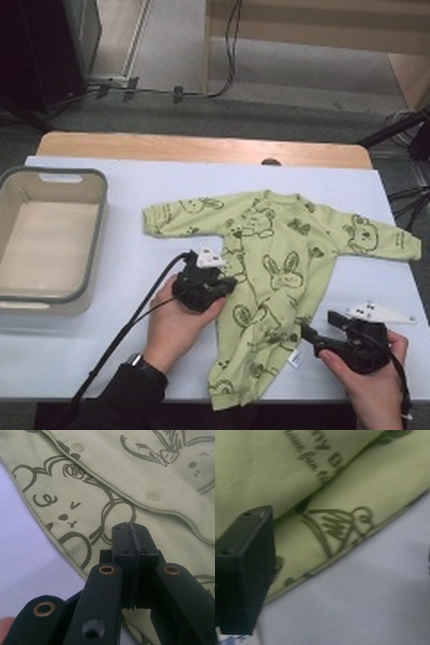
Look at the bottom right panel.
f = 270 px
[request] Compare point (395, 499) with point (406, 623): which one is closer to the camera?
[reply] Point (406, 623), it seems.
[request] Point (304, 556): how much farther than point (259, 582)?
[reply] Depth difference is 4.0 cm.
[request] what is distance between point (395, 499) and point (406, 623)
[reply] It's about 5.3 cm.
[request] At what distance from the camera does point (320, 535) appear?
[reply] 12.2 cm or so.
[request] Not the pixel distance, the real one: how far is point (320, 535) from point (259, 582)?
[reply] ~4.8 cm
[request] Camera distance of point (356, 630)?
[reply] It's about 10.0 cm away.
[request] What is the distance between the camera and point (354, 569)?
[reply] The camera is 11.1 cm from point (354, 569).
